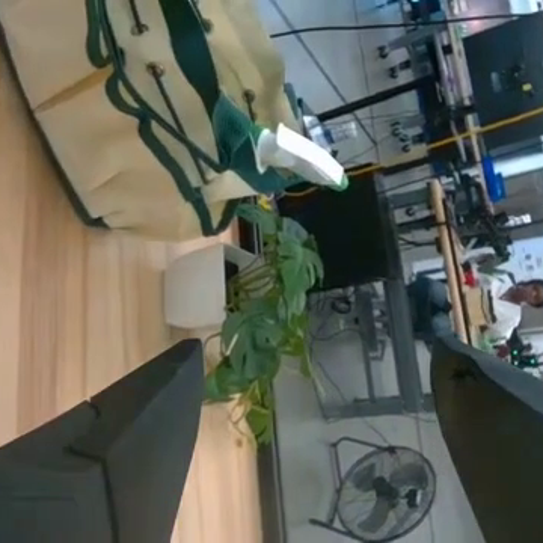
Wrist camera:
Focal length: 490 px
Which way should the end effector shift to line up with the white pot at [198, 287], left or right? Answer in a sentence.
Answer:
For alignment with the white pot at [198, 287], the direction of travel is left.
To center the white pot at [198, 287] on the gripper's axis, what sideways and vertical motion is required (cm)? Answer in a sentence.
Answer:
Aligning the claw with the white pot at [198, 287] in gripper coordinates takes 7.1 cm left and 9.0 cm down.
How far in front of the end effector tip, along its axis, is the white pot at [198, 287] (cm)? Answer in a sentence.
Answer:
Depth-wise, along the approach, the white pot at [198, 287] lies in front of the fingers by 26.4 cm.
